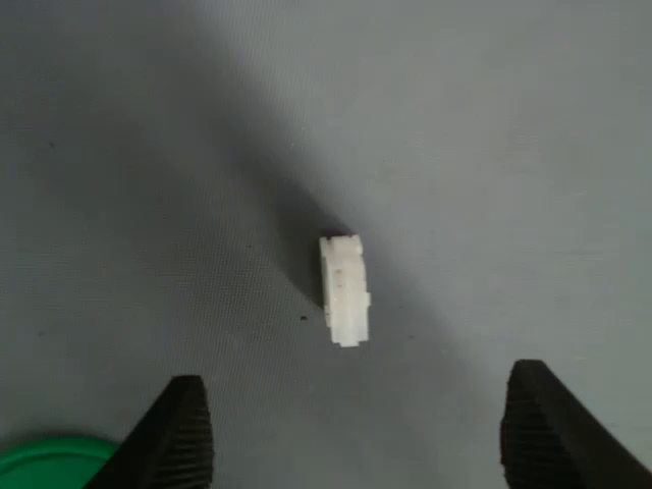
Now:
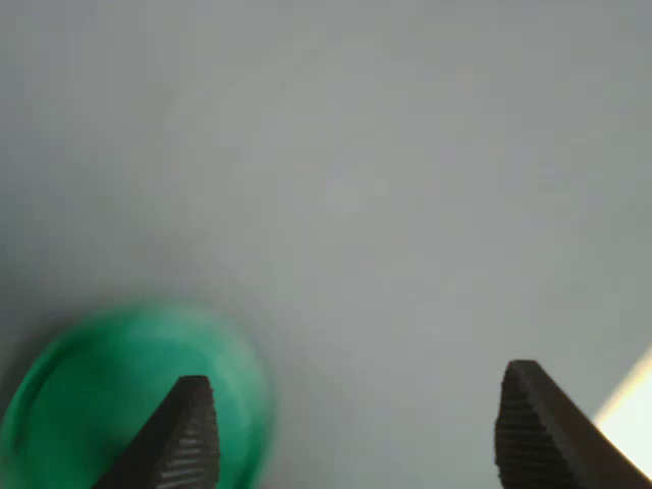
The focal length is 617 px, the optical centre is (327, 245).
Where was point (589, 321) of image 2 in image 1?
out of view
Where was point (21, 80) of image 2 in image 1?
out of view
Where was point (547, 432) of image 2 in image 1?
on the gripper
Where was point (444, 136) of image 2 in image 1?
[503, 316]
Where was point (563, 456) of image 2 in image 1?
on the gripper
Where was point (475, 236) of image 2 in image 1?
hidden
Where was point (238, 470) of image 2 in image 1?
out of view
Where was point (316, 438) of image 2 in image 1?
out of view
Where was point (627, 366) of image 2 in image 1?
out of view
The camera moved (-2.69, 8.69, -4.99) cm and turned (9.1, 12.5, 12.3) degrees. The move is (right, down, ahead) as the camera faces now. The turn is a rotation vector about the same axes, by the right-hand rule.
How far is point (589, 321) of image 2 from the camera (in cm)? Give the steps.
Same point in image 1: out of view, so can't triangulate
Depth by eye ≈ 27.9 cm
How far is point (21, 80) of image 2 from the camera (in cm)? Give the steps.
Same point in image 1: out of view, so can't triangulate
Depth by eye ≈ 18.8 cm
